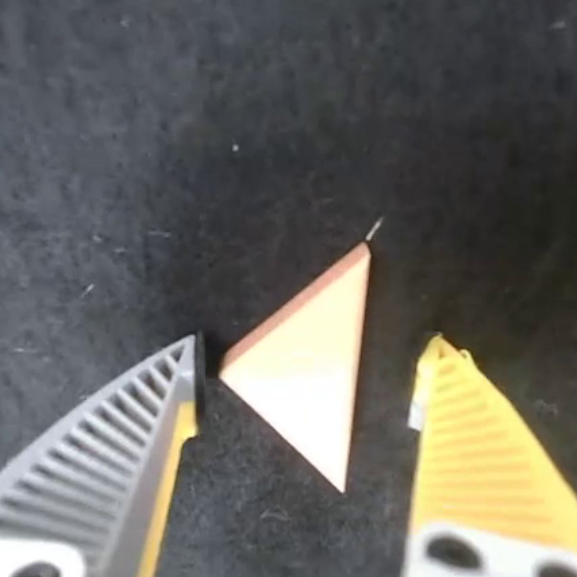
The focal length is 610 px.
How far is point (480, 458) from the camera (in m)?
0.090
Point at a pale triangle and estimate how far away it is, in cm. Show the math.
Pixel: (306, 364)
Edges: (225, 353), (357, 368)
Apparent size = √((357 − 225)² + (368 − 353)²) = 133 px
Actual size ≈ 2.4 cm
Distance = focal length × actual size ÷ apparent size = 610 × 2.4 ÷ 133 = 11.0 cm
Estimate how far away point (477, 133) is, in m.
0.096
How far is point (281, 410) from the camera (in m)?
0.114
